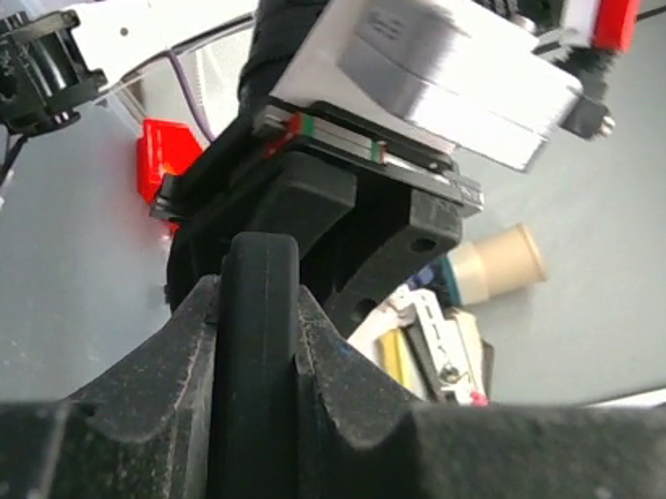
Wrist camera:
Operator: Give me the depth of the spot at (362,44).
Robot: Maybe 15.7 cm.
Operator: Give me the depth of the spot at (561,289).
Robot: Maybe 260.3 cm.
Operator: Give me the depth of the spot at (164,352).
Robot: Maybe 9.4 cm.
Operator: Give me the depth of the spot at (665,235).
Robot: Maybe 261.2 cm.
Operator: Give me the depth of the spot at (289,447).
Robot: Maybe 9.0 cm.
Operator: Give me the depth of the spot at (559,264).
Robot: Maybe 263.8 cm.
